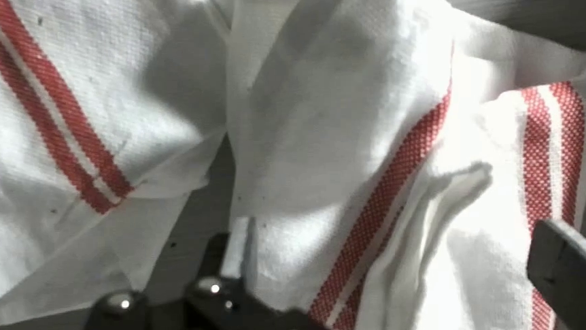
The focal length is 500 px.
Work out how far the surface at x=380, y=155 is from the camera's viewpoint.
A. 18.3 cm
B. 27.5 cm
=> A.
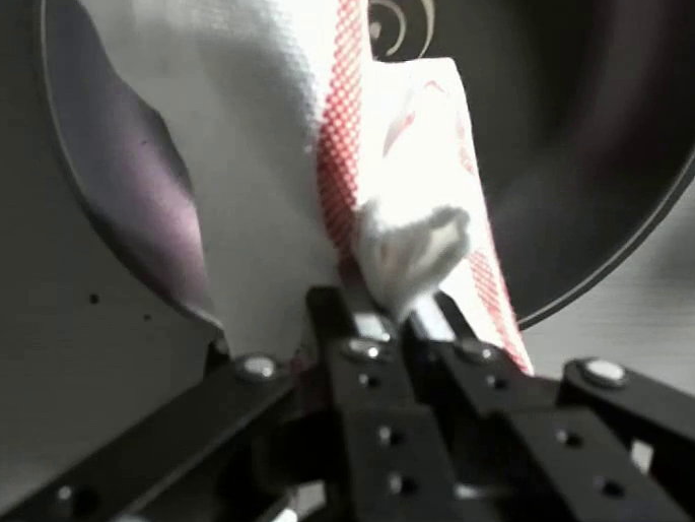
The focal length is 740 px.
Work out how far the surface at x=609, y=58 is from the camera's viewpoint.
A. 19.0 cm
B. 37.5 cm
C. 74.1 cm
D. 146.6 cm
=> B.
